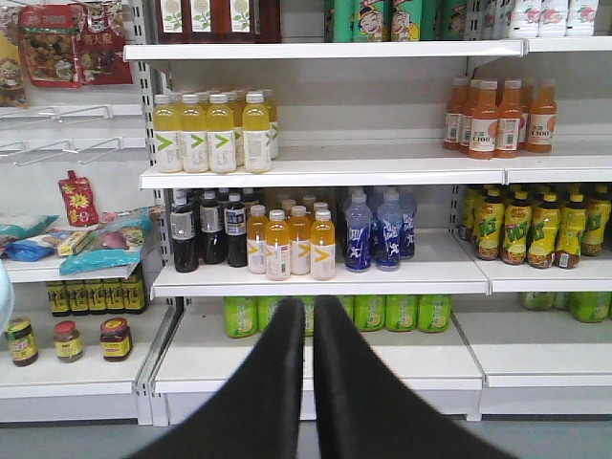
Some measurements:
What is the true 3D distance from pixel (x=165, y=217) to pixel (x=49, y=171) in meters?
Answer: 0.4 m
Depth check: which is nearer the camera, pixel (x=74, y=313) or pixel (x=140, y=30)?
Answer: pixel (x=140, y=30)
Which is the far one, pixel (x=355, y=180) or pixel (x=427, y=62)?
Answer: pixel (x=427, y=62)
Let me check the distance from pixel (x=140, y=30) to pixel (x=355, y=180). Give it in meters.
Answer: 0.7 m
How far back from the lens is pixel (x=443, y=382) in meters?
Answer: 1.3 m
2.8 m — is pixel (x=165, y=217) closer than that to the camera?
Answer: yes
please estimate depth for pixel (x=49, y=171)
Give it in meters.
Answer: 1.5 m
